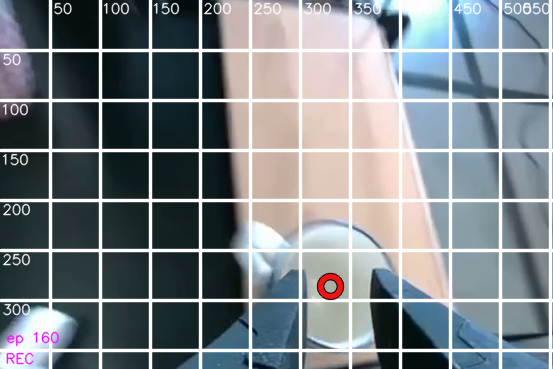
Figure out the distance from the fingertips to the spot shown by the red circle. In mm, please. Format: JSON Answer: {"result_mm": 149}
